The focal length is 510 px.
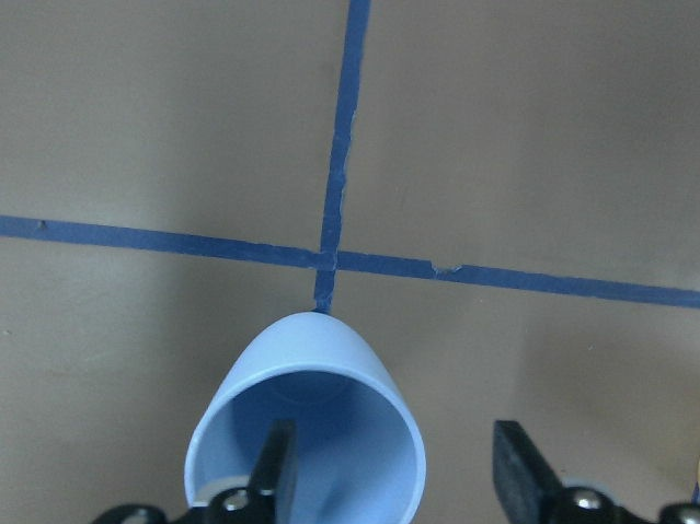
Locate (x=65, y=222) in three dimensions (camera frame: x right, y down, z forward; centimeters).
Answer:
(-13.3, -1.8, 24.2)

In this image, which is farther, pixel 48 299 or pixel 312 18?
pixel 48 299

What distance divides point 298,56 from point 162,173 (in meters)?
0.082

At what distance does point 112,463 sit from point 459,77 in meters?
0.265

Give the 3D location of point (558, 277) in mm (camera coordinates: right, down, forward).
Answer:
(108, 8, 265)

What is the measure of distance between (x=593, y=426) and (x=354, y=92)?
22.5 centimetres

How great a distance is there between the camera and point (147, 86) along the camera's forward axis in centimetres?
23.0

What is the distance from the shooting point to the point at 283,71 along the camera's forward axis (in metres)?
0.232

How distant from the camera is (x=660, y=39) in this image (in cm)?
23.9

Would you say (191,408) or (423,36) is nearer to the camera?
(423,36)

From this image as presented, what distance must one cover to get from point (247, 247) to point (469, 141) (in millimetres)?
119

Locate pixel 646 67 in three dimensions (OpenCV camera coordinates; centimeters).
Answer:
(14.2, -9.3, 24.2)

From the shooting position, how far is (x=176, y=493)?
281 millimetres

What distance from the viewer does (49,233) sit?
0.797 ft

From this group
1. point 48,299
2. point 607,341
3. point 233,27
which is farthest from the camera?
point 607,341

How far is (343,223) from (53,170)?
135 mm

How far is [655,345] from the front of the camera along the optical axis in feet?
0.914

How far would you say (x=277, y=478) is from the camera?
0.387 ft

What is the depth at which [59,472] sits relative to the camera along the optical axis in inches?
10.78

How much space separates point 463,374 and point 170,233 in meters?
0.167

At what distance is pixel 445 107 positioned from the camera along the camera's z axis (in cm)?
24.1

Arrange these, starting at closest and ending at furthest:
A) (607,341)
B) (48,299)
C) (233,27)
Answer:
(233,27)
(48,299)
(607,341)

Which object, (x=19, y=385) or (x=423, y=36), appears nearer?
(x=423, y=36)
